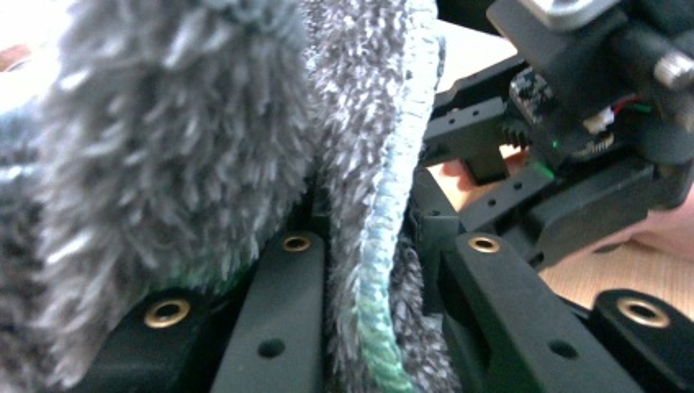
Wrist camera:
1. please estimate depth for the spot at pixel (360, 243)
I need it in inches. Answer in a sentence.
From where the picture was taken, the spot at pixel (360, 243) is about 2.8 in away.
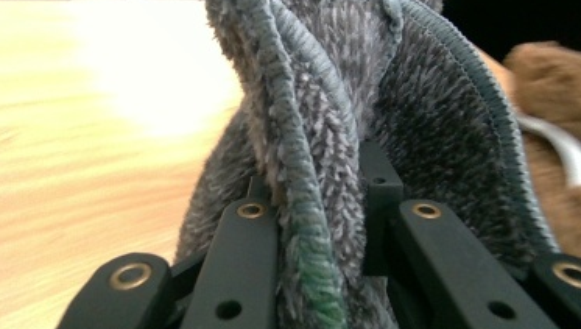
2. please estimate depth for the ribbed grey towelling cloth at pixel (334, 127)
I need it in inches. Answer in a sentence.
From where the picture was taken, the ribbed grey towelling cloth at pixel (334, 127) is about 3.2 in away.
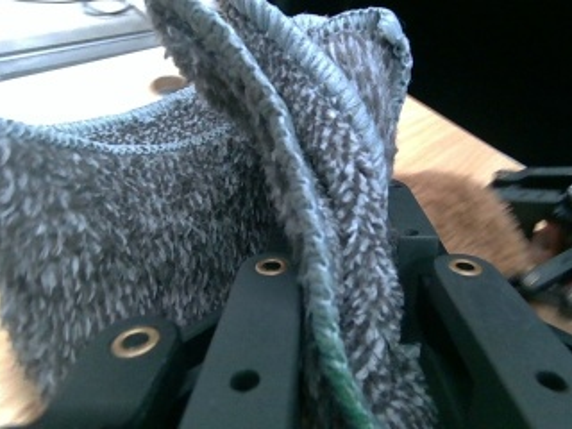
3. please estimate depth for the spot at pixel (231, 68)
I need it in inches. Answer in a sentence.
From where the picture was taken, the spot at pixel (231, 68) is about 3.4 in away.
